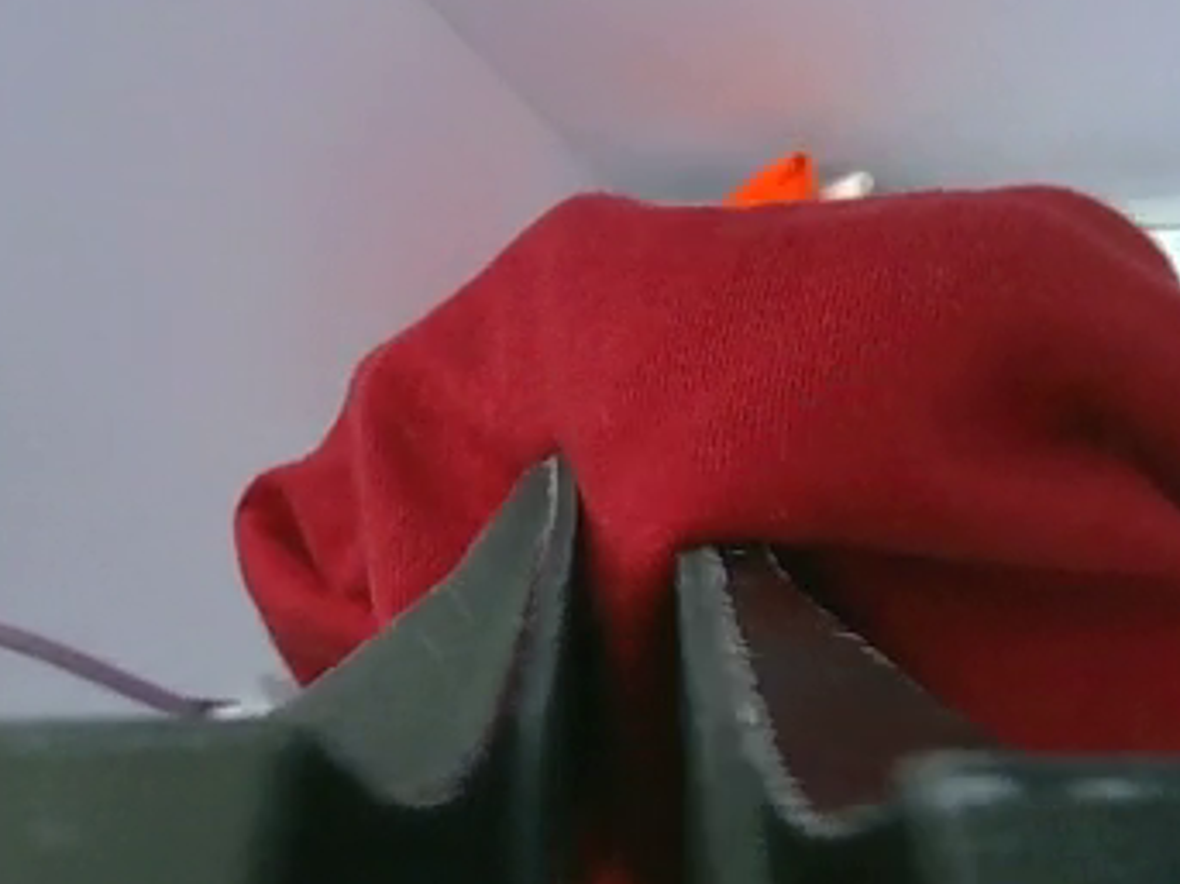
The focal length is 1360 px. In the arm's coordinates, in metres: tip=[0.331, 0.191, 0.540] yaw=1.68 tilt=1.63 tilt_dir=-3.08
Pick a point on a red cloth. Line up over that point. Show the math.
Red cloth: at (1088, 514)
Going straight down, the gripper lands at: (627, 493)
Gap right in the image ~ 0.045 m
Gap up in the image ~ -0.017 m
Image right, in the arm's axes = (cos(yaw), sin(yaw)) = (cos(1.68), sin(1.68)) = (-0.109, 0.994)
Image up, in the arm's axes = (-sin(yaw), cos(yaw)) = (-0.994, -0.109)
Move = gap right * image right + gap up * image up = 0.045 * (-0.109, 0.994) + (-0.017) * (-0.994, -0.109) = (0.012, 0.047) m
Target = tip + move = (0.331, 0.191) + (0.012, 0.047) = (0.343, 0.238) m
Length of the move = sqrt(0.012**2 + 0.047**2) = 0.049 m
Already lined up (within 0.02 m)? 0.049 >= 0.02, so no
